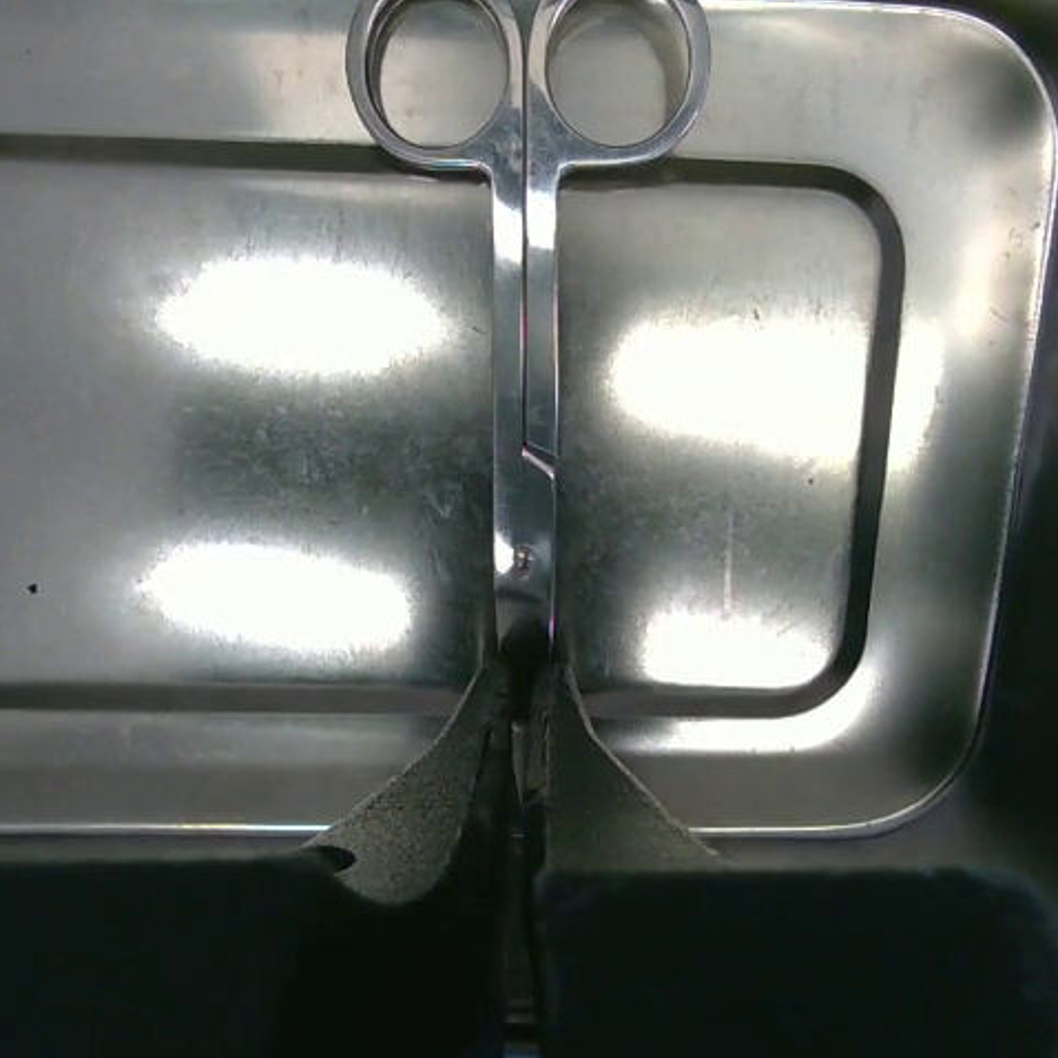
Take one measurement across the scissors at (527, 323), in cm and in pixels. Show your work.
Real size ≈ 9.3 cm
Edge pixels: (527, 43), (527, 638)
Size in the image = 638 - 43 = 595 px
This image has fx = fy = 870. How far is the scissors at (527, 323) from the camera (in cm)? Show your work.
Depth = focal length * real size / size in the image = 870 * 9.3 / 595 = 13.6 cm
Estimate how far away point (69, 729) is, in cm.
15.1
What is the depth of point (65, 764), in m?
0.149
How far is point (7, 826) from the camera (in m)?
0.146
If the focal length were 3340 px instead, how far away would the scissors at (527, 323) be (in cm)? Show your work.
Depth = focal length * real size / size in the image = 3340 * 9.3 / 595 = 52.2 cm
